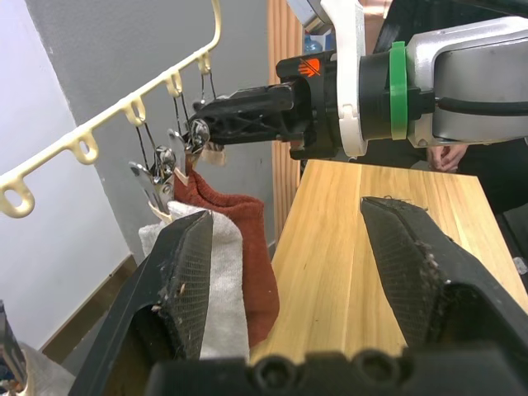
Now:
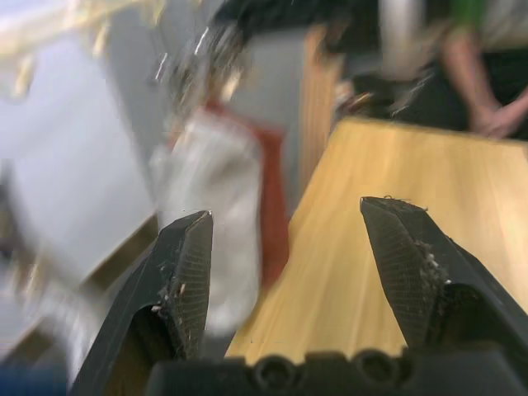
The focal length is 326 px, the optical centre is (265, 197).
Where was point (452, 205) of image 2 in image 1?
hidden
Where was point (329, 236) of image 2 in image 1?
[307, 279]
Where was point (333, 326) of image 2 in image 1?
hidden
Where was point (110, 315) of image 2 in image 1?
on the gripper
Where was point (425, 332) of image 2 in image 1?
on the gripper
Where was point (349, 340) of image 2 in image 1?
hidden
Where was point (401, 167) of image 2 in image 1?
hidden
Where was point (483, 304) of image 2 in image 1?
on the gripper
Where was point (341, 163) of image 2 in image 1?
[314, 203]
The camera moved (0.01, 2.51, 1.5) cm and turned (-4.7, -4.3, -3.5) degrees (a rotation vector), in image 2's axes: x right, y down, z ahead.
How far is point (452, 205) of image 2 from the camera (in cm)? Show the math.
Same point in image 1: hidden, so can't triangulate
Estimated depth ≈ 42.1 cm
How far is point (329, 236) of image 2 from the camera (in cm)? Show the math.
Same point in image 1: (307, 279)
Lens distortion: small
With the camera's turn undone = (307, 279) rotated by (4.7, 4.3, 3.5) degrees = (327, 255)
Parallax in y = 255 − 236 = 19 px
Pixels from centre = 255 − 197 = 58 px
Depth = (focal length × move down − pixels from centre × move ahead) ÷ parallax = (326 × 2.51 − 58 × 1.5) ÷ 19 = (818.26 − 87) ÷ 19 = 731.26 ÷ 19 = 38.5 cm
